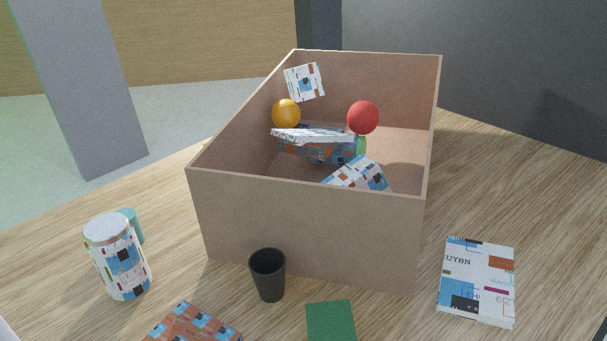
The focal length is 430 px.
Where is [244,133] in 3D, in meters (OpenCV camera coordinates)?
(-0.129, -0.080, 0.934)

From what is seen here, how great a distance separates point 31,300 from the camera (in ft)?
2.62

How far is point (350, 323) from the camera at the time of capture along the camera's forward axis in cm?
66.9

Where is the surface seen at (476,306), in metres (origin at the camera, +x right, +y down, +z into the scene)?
(0.285, 0.223, 0.706)

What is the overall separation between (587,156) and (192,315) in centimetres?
99.0

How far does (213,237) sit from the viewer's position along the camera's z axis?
0.82 metres

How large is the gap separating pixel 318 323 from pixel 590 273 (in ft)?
1.65

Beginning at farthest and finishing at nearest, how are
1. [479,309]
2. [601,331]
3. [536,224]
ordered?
[601,331]
[536,224]
[479,309]

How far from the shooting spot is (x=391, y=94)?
3.873ft

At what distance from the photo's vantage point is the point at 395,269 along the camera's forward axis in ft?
2.37

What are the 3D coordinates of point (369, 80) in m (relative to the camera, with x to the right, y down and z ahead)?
(0.181, -0.248, 1.176)

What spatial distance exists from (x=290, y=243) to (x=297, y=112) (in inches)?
14.96

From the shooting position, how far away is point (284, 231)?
2.457ft

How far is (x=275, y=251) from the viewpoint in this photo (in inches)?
29.67

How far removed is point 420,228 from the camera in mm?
656

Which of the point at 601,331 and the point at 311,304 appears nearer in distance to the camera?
the point at 311,304

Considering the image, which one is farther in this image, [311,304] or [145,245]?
[145,245]

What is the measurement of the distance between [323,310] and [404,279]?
0.15 metres

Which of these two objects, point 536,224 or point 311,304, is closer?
point 311,304

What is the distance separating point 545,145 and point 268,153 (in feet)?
2.35

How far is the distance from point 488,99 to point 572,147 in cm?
24.4

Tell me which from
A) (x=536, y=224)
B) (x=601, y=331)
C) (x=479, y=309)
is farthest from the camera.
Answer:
(x=601, y=331)

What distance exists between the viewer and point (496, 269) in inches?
30.16
